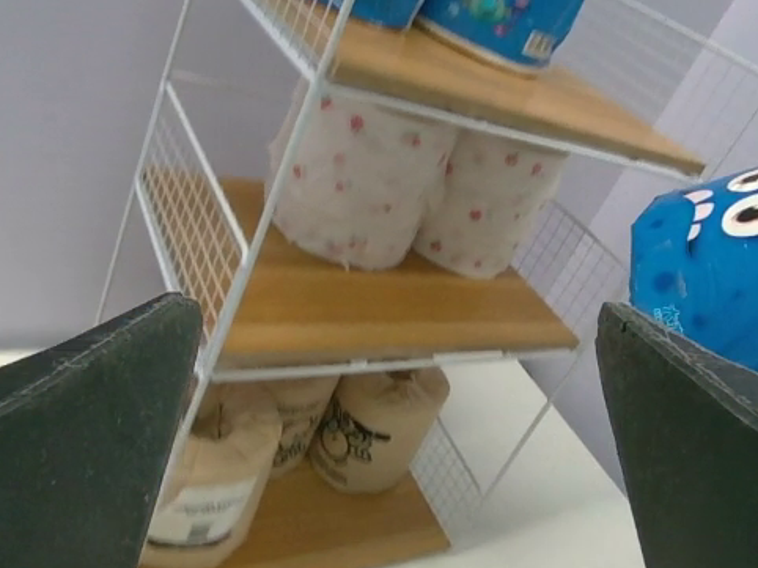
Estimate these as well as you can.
In pixel coordinates with the origin at the top-left and y increasing downward, which has the larger y value: the rose-printed roll at pixel (502, 172) or the labelled brown roll at pixel (381, 414)? Format: JSON -> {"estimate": "the labelled brown roll"}
If this photo is mirrored horizontally, which side of the brown kraft roll at pixel (302, 395) will the rose-printed roll at pixel (502, 172) be on, left or right? Format: JSON -> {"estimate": "left"}
Using only one horizontal arrow key, which one, left or right, walks a crosshair from the labelled brown roll at pixel (381, 414) onto the rose-printed roll at pixel (502, 172)? Format: JSON -> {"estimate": "right"}
